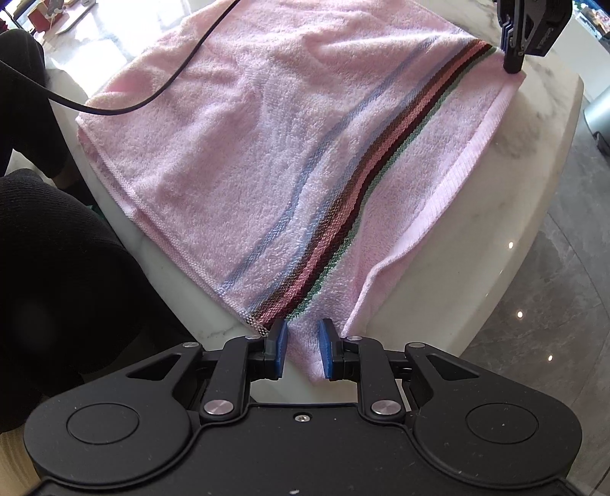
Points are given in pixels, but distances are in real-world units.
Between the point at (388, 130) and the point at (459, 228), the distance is 3 inches.
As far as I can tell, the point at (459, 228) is 6 inches from the camera.
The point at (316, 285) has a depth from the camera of 6 inches.
